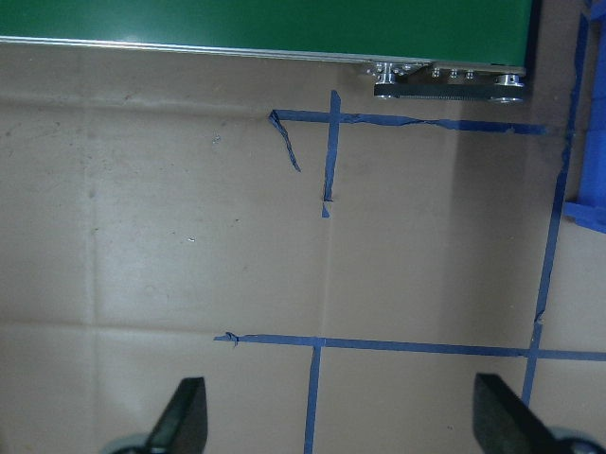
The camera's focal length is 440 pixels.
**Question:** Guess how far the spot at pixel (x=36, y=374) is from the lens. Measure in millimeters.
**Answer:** 491 millimeters

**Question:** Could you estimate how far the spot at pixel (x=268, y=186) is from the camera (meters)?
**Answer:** 0.456 meters

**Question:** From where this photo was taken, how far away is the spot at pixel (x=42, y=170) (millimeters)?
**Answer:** 453 millimeters

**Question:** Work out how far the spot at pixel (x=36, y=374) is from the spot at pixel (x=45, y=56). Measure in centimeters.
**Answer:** 34.2 centimeters

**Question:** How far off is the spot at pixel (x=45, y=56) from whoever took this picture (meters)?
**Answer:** 0.434 meters

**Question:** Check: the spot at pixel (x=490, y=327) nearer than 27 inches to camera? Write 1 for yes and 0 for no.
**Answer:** 1

